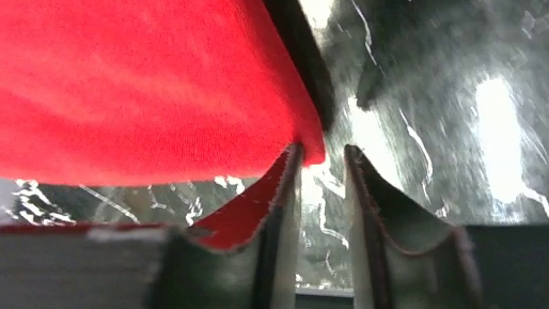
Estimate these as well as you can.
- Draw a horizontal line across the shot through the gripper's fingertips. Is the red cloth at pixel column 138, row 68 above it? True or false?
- True.
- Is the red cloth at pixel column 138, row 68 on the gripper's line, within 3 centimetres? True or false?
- False.
